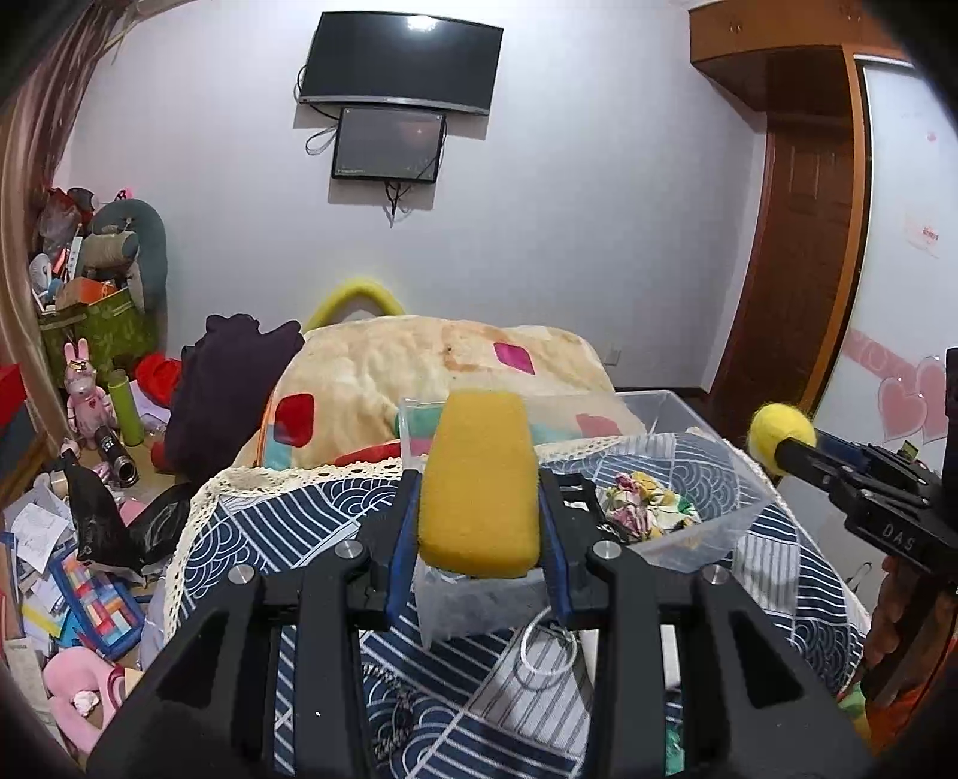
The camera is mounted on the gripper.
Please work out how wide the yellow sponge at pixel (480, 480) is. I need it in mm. Close to 35 millimeters.
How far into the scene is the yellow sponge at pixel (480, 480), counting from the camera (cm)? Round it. 11 centimeters, roughly.
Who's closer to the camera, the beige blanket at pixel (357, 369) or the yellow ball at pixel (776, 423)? The yellow ball is nearer.
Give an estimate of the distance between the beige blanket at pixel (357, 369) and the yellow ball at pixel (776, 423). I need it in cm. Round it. I get 62 centimeters.
